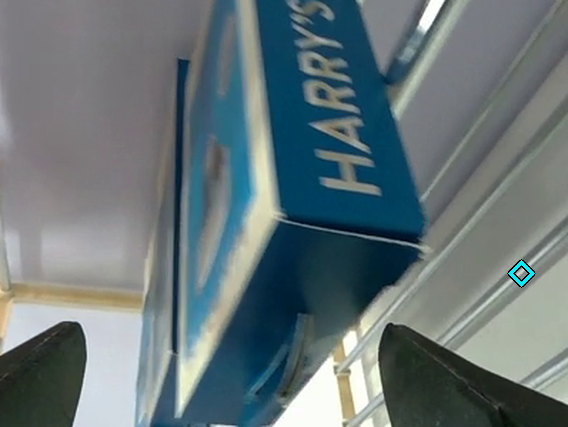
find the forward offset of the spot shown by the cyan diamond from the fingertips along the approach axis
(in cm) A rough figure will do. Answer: 13 cm.
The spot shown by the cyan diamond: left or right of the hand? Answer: Right.
